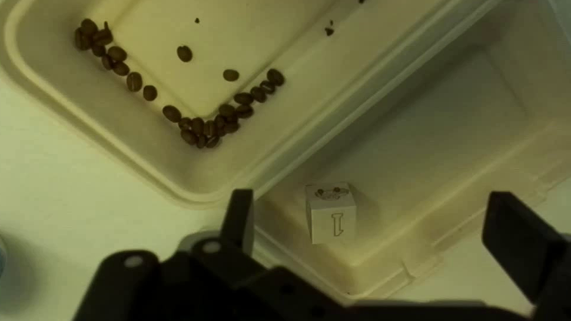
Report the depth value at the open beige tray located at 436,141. 30.1 cm.
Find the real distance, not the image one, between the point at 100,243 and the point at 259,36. 18.7 cm.
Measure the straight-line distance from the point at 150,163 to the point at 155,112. 3.8 cm.
